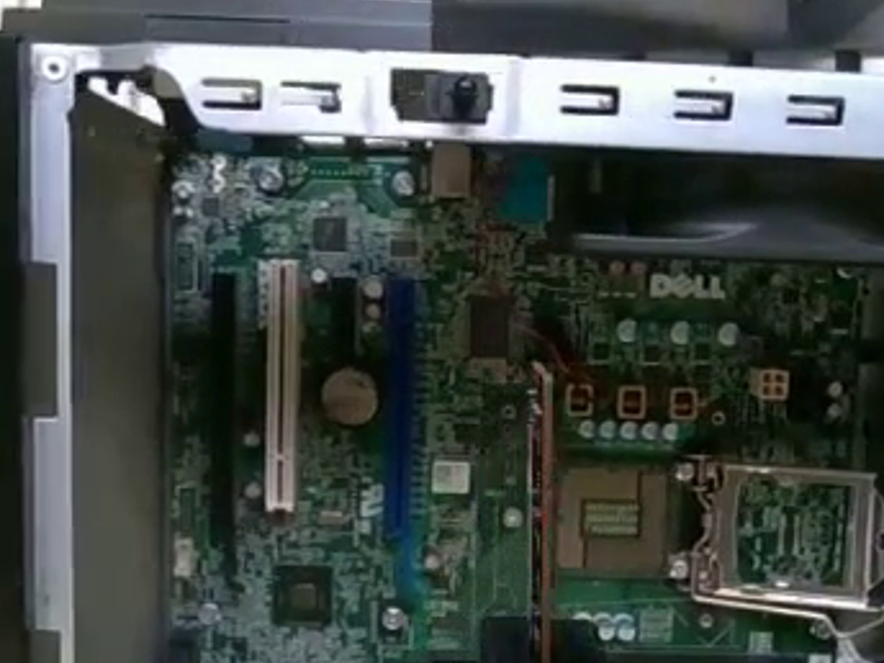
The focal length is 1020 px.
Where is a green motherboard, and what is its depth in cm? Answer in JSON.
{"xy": [371, 304], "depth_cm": 35.0}
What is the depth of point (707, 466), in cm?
36.0
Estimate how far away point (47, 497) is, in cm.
20.7
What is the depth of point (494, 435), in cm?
36.3
